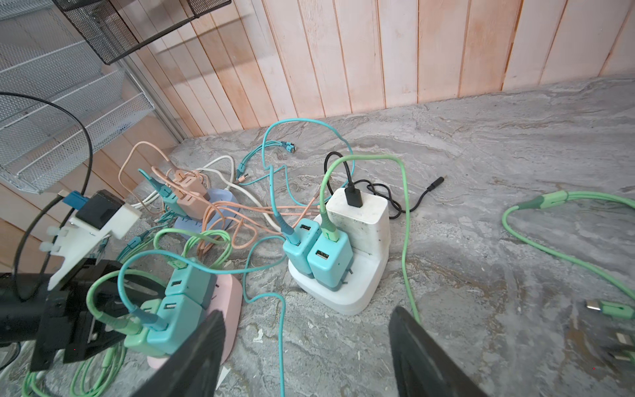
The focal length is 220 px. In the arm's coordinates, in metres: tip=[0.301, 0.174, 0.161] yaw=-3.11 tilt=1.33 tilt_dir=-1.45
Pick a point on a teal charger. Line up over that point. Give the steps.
Teal charger: pixel (329, 257)
Going straight down, the gripper lands at: (361, 389)
Gap right in the image ≈ 0.001 m
Gap up in the image ≈ 0.074 m
Image right, in the arm's axes = (cos(yaw), sin(yaw)) = (cos(-3.11), sin(-3.11)) = (-1.000, -0.032)
Image up, in the arm's axes = (-sin(yaw), cos(yaw)) = (0.032, -1.000)
Move = gap right × image right + gap up × image up = 0.001 × (-1.000, -0.032) + 0.074 × (0.032, -1.000) = (0.001, -0.074) m
Goal = tip + move = (0.301, 0.174) + (0.001, -0.074) = (0.302, 0.100) m
Distance to move = √(0.001² + (-0.074)²) = 0.074 m
Lined up already (within 0.02 m)? 0.074 ≥ 0.02, so no
